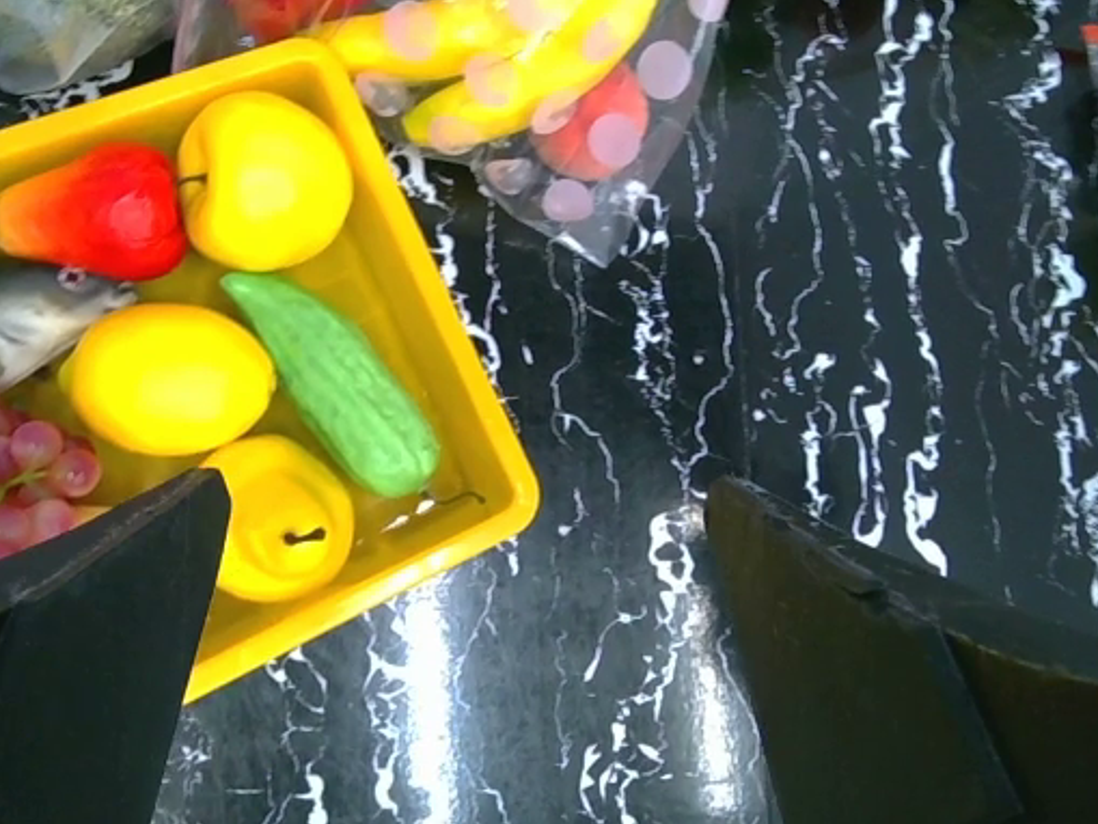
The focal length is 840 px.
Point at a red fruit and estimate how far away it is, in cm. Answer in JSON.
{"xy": [102, 214], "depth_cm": 34.9}
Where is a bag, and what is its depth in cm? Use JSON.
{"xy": [520, 9], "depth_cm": 35.5}
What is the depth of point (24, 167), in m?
0.353
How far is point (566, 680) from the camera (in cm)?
43.8
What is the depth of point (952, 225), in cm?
54.2
